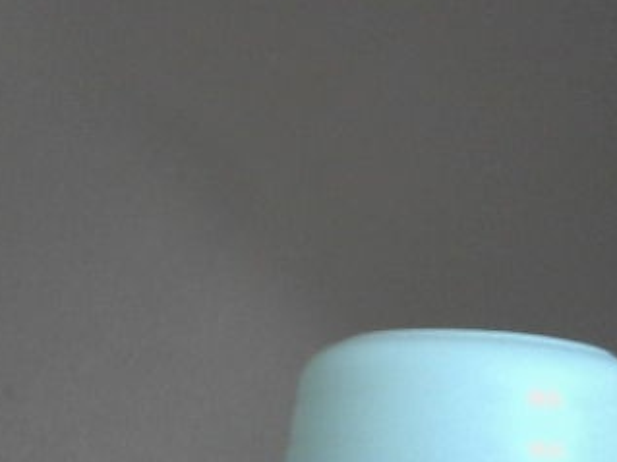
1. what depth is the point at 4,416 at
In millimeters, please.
277 mm
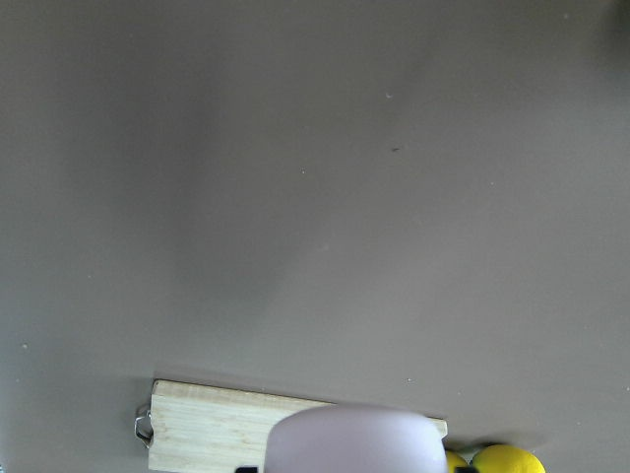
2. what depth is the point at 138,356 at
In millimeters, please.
440 mm
